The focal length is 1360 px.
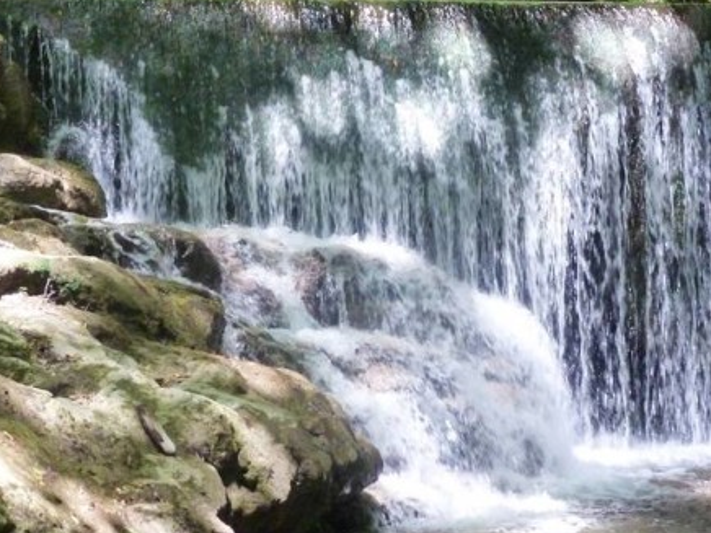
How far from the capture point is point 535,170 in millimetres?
11755

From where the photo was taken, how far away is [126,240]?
858cm

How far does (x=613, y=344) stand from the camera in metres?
11.6

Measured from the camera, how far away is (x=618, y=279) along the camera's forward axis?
11.8 m

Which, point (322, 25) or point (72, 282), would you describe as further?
point (322, 25)

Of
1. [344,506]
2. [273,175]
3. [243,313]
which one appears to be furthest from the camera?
[273,175]

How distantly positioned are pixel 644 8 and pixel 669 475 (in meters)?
4.33

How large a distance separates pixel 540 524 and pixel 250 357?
200cm

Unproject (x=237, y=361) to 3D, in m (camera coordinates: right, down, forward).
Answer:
(-0.64, 0.51, 7.44)

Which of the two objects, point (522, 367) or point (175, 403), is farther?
point (522, 367)

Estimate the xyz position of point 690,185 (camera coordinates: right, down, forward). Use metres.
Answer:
(2.97, -0.72, 11.94)

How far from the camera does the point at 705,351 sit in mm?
11827

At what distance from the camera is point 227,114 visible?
1138cm

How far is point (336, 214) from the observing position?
11412mm

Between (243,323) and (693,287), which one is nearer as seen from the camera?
(243,323)

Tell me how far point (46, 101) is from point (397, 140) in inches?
114

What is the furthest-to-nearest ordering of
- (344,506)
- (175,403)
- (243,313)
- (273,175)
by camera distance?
(273,175)
(243,313)
(344,506)
(175,403)

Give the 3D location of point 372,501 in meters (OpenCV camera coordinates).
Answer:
(0.10, 1.36, 7.99)

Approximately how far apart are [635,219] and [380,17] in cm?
283

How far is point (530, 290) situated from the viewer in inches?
456

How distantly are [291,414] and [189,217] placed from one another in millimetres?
4535

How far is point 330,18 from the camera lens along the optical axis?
11.6 metres

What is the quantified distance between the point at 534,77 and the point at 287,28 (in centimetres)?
219
